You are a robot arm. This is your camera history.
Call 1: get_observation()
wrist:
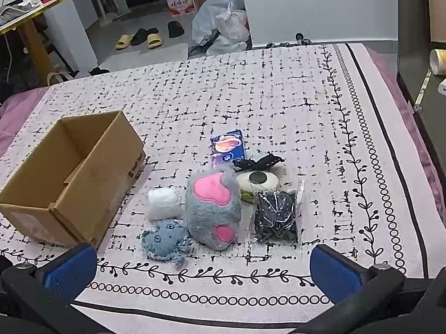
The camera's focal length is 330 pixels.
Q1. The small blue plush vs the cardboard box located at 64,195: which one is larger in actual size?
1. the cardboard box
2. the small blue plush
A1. 1. the cardboard box

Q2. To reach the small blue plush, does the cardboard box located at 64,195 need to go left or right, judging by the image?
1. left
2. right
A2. 2. right

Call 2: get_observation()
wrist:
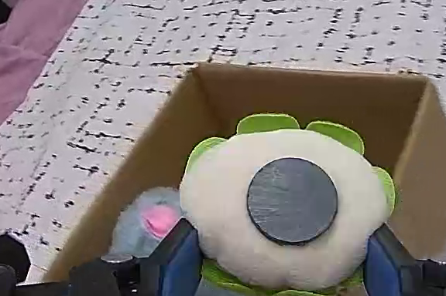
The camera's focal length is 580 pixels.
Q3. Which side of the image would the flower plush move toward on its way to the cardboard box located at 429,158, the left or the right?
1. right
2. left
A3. 1. right

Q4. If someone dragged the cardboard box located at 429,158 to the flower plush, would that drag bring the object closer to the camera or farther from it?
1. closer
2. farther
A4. 1. closer

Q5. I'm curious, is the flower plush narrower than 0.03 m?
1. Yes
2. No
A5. 2. No

